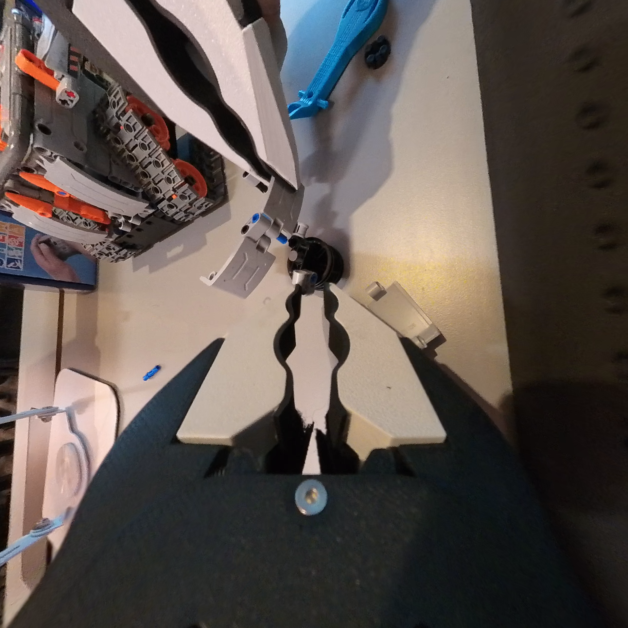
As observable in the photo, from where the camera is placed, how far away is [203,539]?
4.4 cm

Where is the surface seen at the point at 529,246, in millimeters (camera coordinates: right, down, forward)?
(87, -27, 107)

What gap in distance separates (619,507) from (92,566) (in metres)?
0.15

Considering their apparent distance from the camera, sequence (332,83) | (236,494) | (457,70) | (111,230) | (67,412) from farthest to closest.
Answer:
(67,412) > (111,230) > (332,83) > (457,70) > (236,494)

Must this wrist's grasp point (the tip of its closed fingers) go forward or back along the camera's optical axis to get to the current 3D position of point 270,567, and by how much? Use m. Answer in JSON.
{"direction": "back", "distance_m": 0.111}

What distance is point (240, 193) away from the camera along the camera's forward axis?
0.22 meters

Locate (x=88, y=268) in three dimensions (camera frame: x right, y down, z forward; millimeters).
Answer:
(-282, -57, 329)

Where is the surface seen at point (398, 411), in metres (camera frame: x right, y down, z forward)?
(0.022, 0.026, 0.069)

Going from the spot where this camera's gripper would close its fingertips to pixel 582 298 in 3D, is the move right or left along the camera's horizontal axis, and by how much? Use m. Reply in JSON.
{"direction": "right", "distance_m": 0.100}

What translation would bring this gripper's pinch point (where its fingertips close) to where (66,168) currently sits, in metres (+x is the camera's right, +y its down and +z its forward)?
(-0.150, -0.073, 0.009)

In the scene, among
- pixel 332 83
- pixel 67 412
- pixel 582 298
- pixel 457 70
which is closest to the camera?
pixel 582 298

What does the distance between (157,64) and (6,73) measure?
131 millimetres

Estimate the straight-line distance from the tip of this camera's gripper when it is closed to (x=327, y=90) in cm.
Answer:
13.7

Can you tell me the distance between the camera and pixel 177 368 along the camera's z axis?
246 millimetres

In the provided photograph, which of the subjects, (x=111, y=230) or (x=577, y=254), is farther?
(x=111, y=230)

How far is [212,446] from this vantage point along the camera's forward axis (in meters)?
0.06

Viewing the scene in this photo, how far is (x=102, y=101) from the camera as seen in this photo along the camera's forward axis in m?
0.17

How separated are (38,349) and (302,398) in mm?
493

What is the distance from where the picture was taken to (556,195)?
10.3 cm

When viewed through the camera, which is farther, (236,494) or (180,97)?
(180,97)

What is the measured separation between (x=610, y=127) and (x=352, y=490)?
151mm

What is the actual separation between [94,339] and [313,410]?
0.32 metres

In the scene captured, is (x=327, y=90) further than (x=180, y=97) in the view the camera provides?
Yes

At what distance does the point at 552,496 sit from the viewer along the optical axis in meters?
0.10

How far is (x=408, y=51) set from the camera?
6.12 inches

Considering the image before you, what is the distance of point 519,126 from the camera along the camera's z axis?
11.0cm

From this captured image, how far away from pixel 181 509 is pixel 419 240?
0.494 feet
